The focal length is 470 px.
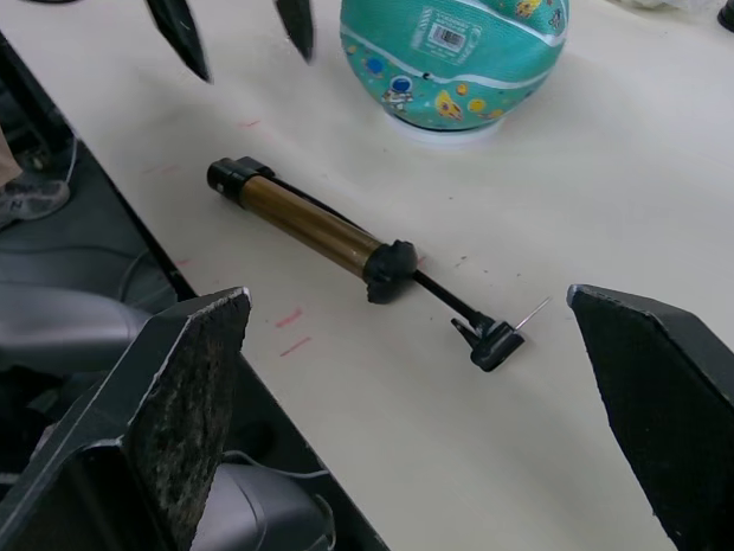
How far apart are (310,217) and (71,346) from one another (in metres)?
0.299

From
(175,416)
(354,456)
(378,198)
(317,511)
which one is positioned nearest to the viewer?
(175,416)

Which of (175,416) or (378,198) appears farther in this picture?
(378,198)

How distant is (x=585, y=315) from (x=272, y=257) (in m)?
0.266

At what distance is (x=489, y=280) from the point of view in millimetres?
312

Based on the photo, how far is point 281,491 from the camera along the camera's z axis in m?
0.441

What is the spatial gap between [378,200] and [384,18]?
0.146 meters

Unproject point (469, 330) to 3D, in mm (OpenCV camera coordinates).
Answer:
(63, 33, 286)

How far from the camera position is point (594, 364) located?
9.4cm

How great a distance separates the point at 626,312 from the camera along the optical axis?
8.1 cm

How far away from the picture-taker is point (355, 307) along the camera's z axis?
0.307 metres

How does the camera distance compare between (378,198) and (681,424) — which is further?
(378,198)

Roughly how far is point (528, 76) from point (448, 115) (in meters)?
0.064

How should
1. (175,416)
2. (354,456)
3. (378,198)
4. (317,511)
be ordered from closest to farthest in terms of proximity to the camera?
(175,416) → (354,456) → (378,198) → (317,511)

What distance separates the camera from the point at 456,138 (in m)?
0.399

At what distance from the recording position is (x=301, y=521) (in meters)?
0.454

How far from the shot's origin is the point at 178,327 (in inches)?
2.80

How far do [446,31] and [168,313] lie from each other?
13.69 inches

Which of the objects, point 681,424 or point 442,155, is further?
point 442,155

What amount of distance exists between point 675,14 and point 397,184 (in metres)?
0.436

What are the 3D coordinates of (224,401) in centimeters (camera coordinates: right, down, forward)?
(-2.6, 2.3, 8.6)

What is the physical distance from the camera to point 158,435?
6.2 cm

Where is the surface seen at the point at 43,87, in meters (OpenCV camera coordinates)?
(-0.354, -0.206, 0.499)
